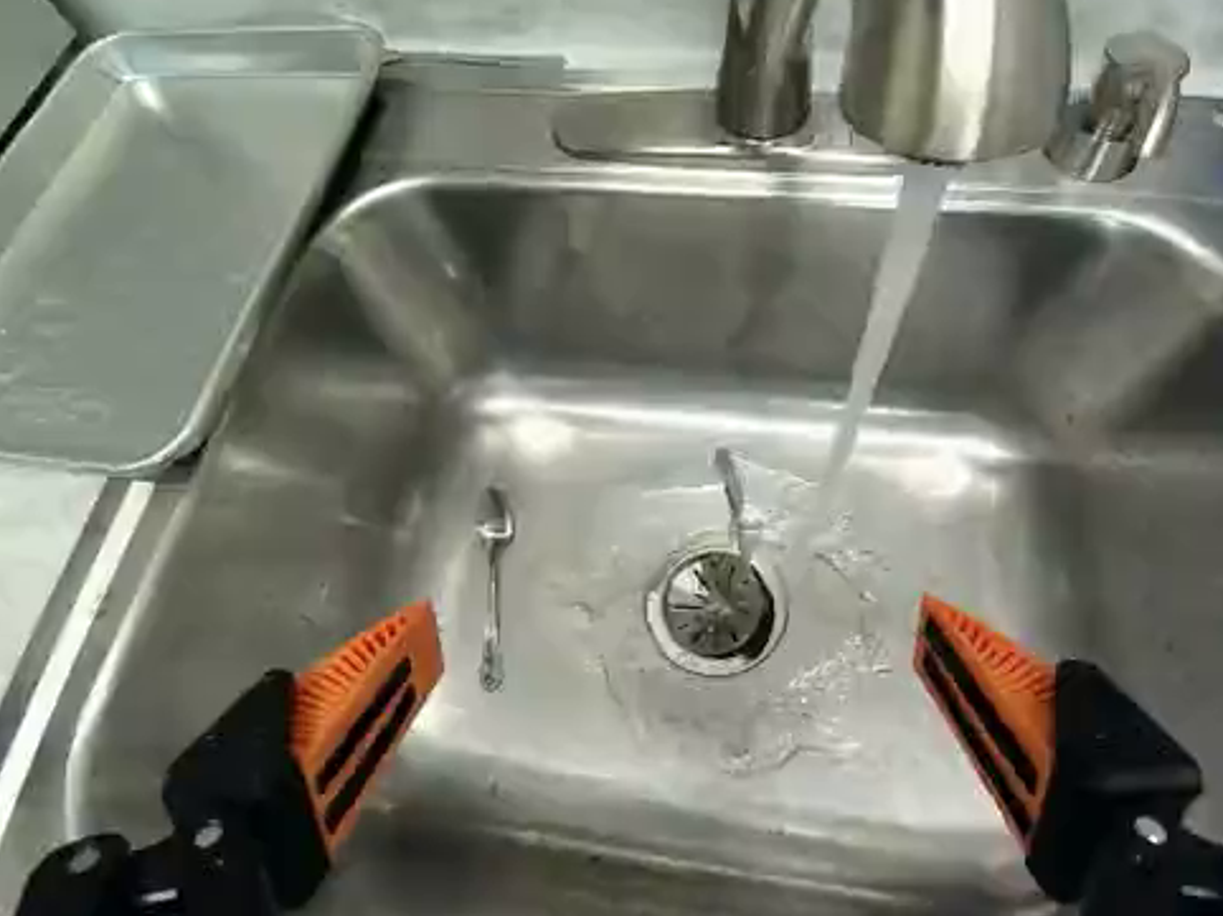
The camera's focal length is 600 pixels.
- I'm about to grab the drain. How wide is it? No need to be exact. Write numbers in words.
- One hundred seven millimetres.
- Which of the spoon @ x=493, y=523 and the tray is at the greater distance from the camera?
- The spoon.
